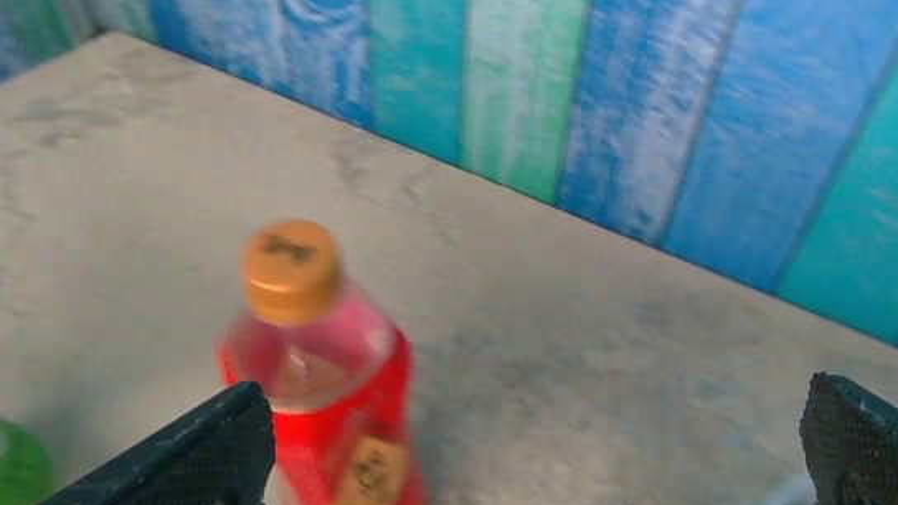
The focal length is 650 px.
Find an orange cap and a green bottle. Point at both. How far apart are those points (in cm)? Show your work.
Orange cap: at (291, 261), depth: about 19.7 cm
Green bottle: at (27, 481), depth: about 32.3 cm
Difference in the image plane: about 21.9 cm
Depth difference = 32.3 - 19.7 = 12.6 cm
Straight-line distance = sqrt(difference in the image plane^2 + depth difference^2) = sqrt(21.9^2 + 12.6^2) = 25.3 cm
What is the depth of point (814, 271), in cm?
47.7
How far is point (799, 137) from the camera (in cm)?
42.4
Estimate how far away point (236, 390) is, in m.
0.09
